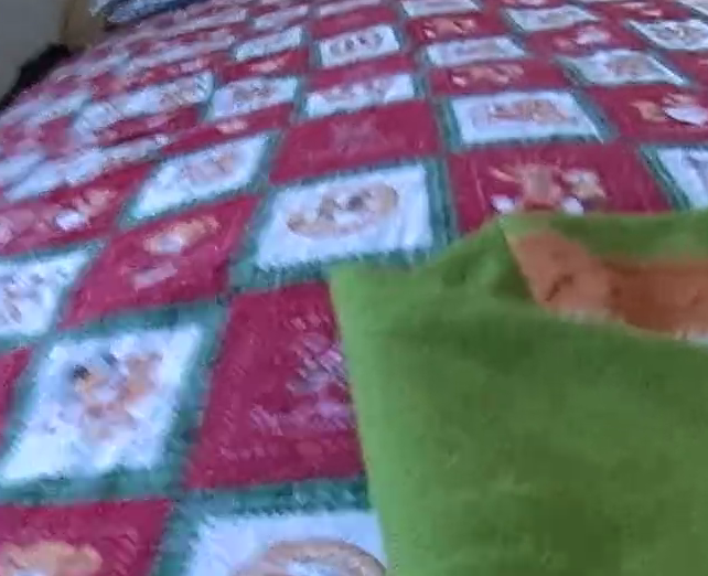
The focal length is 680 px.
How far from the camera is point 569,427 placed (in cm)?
15.6

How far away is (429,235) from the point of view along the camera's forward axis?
273 mm

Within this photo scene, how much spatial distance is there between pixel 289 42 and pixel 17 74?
4.238ft

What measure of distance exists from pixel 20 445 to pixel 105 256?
5.43 inches

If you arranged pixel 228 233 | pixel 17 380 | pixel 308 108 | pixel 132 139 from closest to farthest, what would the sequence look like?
pixel 17 380, pixel 228 233, pixel 308 108, pixel 132 139

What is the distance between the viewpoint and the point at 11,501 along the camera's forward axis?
207 mm

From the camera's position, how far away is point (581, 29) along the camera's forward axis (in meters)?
0.546

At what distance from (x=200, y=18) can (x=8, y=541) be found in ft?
3.317

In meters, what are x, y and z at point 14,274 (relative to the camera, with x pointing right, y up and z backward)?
(-0.197, 0.015, -0.362)

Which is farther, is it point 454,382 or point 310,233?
point 310,233

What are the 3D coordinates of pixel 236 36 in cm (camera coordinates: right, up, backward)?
(-13.8, 32.6, -81.4)

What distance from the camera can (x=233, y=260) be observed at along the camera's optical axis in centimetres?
29.8

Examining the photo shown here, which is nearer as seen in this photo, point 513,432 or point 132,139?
point 513,432

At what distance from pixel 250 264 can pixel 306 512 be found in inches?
5.37

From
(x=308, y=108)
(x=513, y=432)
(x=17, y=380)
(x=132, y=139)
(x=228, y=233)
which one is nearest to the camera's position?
(x=513, y=432)

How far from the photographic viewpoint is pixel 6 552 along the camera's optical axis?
18.6 centimetres

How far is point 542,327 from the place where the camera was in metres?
0.180

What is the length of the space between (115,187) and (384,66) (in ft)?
0.779

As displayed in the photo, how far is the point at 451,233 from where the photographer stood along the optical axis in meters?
0.270

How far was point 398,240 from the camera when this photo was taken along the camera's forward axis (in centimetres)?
27.7

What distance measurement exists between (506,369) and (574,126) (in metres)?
0.223

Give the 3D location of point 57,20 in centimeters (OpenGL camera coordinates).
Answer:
(-74.0, 74.9, -157.4)

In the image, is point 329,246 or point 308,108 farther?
point 308,108
